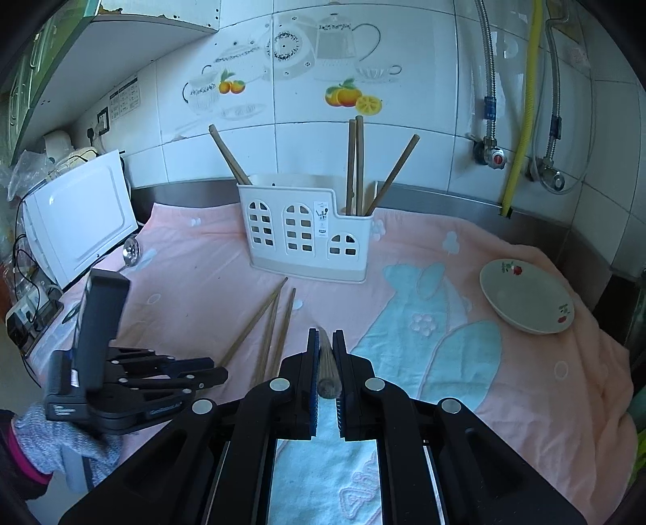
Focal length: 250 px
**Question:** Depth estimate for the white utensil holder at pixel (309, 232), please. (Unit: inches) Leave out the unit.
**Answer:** 13.2

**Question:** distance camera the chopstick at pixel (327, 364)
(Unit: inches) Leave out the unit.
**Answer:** 3.7

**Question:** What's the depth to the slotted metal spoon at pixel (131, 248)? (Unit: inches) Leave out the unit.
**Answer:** 16.5

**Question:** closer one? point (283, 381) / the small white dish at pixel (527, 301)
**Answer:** point (283, 381)

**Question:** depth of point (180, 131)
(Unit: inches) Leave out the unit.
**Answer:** 17.5

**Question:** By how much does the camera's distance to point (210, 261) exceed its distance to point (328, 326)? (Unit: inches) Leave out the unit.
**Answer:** 4.6

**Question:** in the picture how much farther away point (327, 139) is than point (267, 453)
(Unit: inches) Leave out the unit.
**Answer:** 13.9

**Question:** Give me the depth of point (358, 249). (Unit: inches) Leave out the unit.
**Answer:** 13.4

